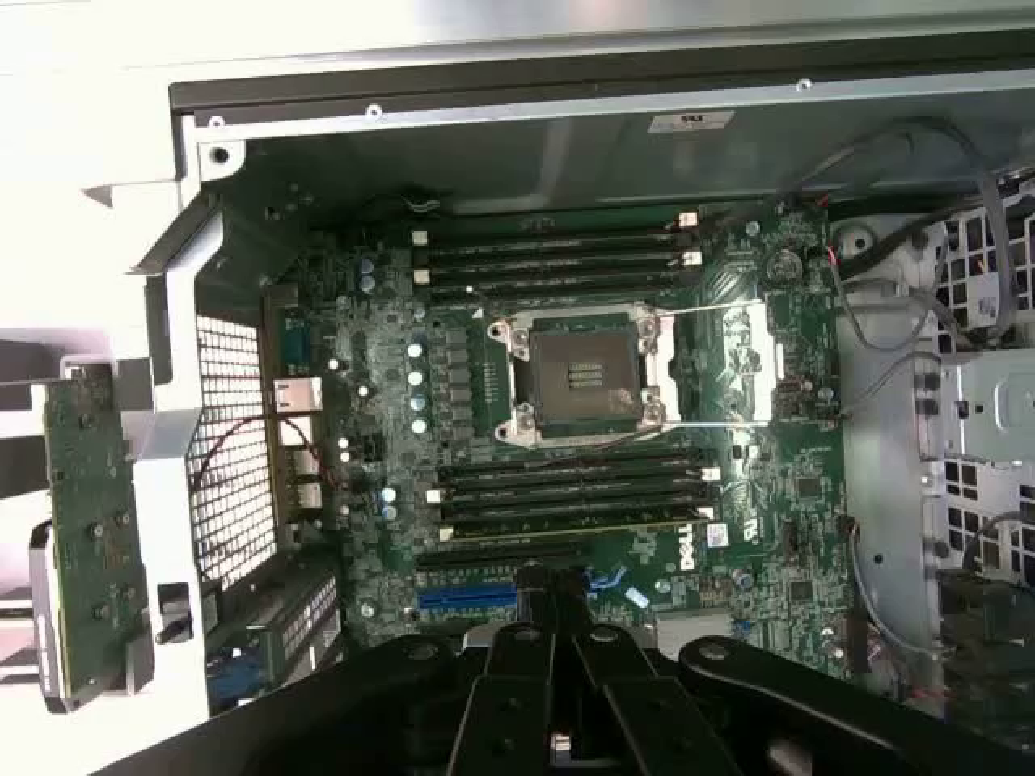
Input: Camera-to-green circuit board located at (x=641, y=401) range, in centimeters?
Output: 34.9 centimetres
